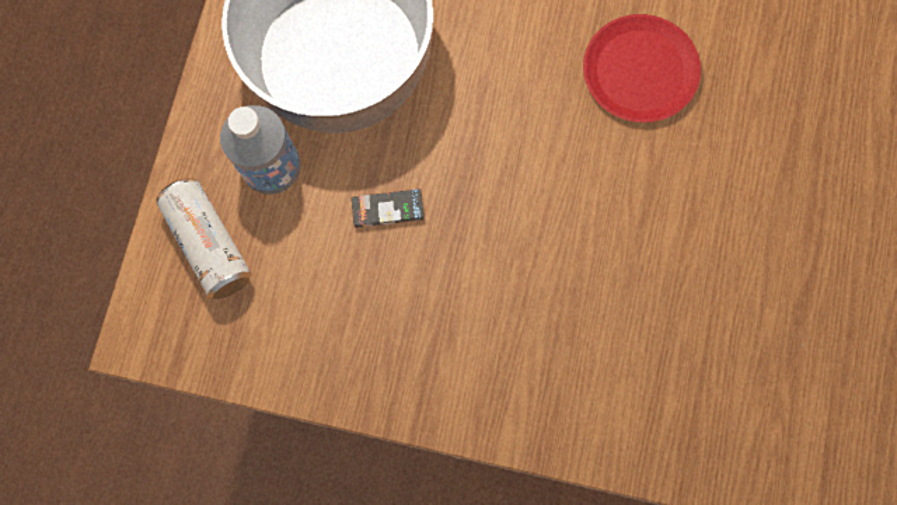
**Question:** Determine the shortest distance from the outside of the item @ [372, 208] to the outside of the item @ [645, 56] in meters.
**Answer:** 0.229 metres

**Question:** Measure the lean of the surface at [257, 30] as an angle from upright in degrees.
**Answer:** 18°

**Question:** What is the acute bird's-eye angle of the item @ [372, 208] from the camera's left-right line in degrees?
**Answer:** 7°

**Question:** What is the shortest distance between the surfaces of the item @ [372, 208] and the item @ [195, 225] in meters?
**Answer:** 0.126 metres

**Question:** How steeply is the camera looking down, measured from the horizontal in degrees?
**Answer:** 76°

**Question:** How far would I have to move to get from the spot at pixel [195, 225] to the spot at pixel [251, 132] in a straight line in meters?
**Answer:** 0.138 metres

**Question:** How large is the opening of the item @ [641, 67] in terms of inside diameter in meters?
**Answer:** 0.130 metres

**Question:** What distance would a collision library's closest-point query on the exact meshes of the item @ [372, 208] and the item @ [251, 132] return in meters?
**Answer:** 0.070 metres

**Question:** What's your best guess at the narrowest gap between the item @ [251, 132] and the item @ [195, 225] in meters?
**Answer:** 0.044 metres

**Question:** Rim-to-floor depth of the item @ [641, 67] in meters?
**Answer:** 0.009 metres

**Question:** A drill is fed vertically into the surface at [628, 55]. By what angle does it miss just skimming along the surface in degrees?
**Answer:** 90°

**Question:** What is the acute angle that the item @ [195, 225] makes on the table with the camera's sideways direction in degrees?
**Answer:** 59°

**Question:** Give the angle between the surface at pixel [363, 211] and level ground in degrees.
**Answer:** 0°

